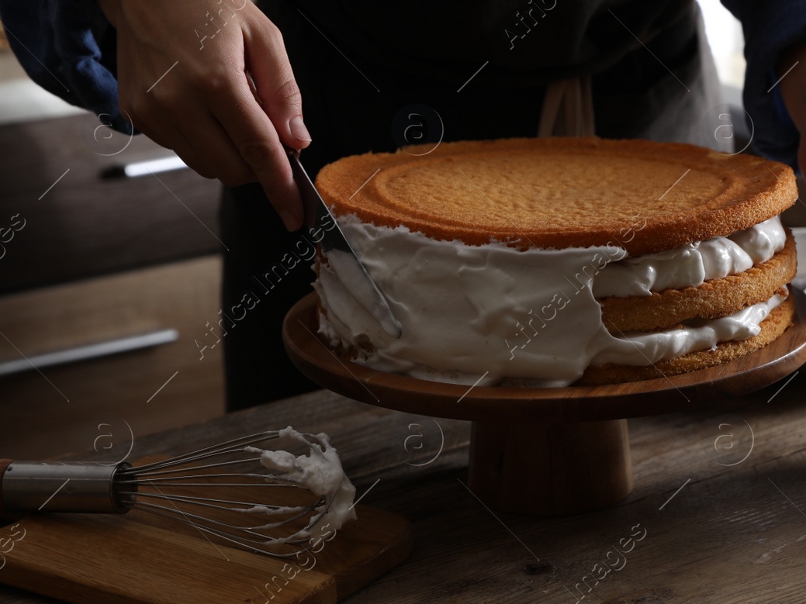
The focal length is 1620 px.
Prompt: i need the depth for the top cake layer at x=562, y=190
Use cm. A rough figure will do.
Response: ~92 cm

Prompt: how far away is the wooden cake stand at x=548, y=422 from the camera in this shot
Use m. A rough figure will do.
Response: ~0.83 m

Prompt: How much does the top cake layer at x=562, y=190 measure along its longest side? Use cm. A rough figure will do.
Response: ~27 cm

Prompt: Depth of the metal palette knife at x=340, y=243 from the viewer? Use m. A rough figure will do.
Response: ~0.89 m

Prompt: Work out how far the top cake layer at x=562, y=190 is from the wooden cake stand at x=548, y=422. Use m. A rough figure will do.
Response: ~0.16 m

